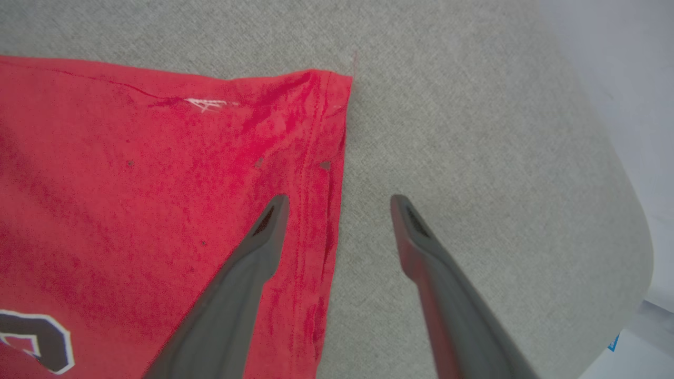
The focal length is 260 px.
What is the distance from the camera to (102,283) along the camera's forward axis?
0.152m

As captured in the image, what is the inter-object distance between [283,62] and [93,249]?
0.521ft

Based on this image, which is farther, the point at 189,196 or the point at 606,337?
the point at 606,337

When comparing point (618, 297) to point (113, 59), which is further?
point (618, 297)

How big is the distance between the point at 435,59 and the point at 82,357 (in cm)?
30.0

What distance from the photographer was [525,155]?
0.637 ft

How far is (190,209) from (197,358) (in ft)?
0.384

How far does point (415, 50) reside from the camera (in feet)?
0.535

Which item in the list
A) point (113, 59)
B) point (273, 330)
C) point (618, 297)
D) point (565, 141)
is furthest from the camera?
point (618, 297)

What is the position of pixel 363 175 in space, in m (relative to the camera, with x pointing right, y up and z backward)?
(0.018, 0.007, -0.167)

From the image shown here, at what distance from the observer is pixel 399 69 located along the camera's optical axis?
16.2 cm

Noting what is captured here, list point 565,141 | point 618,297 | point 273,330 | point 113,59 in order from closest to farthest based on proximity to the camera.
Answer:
1. point 113,59
2. point 273,330
3. point 565,141
4. point 618,297

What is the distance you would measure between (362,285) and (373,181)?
7.5 centimetres

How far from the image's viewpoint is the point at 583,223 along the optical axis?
0.723 ft

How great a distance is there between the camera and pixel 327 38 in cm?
15.1

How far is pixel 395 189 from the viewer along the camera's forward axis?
0.568 ft

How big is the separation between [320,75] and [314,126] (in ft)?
0.094

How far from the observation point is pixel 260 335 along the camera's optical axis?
17.2 centimetres

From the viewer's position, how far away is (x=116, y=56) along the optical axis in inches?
5.21

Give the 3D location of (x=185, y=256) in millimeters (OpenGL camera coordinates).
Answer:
(-93, -43, -157)

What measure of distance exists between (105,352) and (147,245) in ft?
0.269

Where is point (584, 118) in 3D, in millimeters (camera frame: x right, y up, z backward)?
(210, 57, -208)
